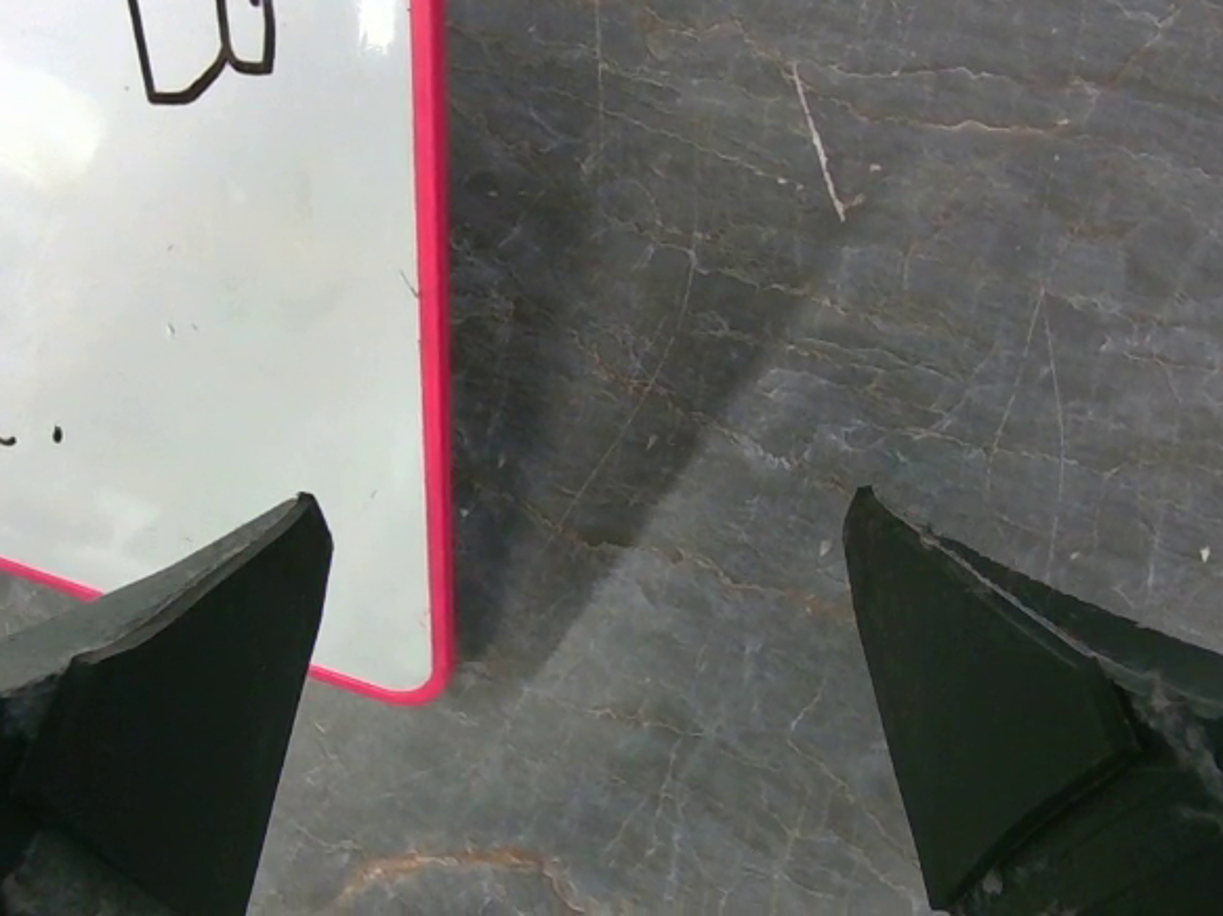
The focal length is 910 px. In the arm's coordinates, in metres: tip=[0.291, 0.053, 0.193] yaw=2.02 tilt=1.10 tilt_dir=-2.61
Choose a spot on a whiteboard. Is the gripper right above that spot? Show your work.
Whiteboard: pixel (255, 370)
Spot straight below the gripper: (675, 566)
Offset right in the picture ≈ -0.110 m
Offset up in the picture ≈ 0.050 m
Picture right, in the arm's axes = (cos(yaw), sin(yaw)) = (cos(2.02), sin(2.02)) = (-0.434, 0.901)
Picture up, in the arm's axes = (-sin(yaw), cos(yaw)) = (-0.901, -0.434)
Move = offset right × picture right + offset up × picture up = -0.110 × (-0.434, 0.901) + 0.050 × (-0.901, -0.434) = (0.003, -0.121) m
Goal = tip + move = (0.291, 0.053) + (0.003, -0.121) = (0.294, -0.068) m
Length of the move = √(0.003² + (-0.121)²) = 0.121 m
Lined up (within 0.02 m)? 0.121 ≥ 0.02, so no
